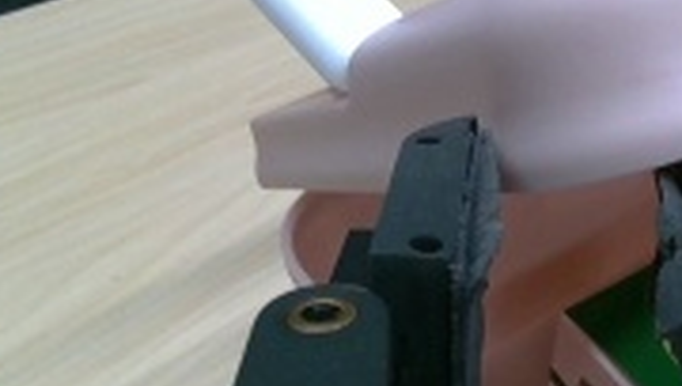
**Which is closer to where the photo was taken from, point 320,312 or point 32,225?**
point 320,312

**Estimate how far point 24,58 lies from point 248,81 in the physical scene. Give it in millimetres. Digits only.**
132

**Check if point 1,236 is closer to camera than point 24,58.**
Yep

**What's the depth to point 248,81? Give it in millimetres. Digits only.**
482

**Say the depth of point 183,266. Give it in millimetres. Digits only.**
383

